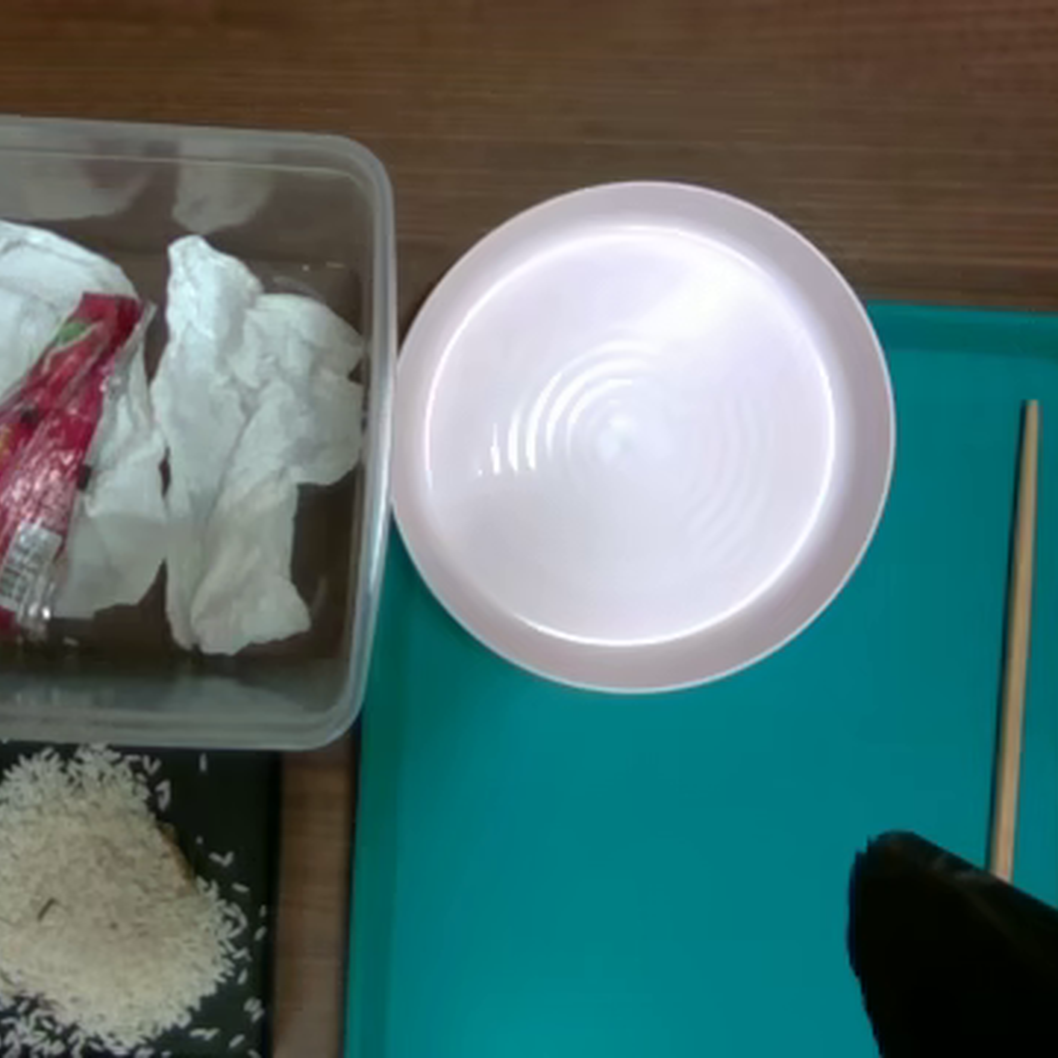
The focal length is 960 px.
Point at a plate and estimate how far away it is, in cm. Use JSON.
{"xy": [642, 459], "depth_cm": 37.2}
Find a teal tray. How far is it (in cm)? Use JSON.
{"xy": [609, 839], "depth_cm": 38.0}
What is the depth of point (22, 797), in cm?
38.0
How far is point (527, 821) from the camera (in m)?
0.38
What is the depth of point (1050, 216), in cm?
37.9
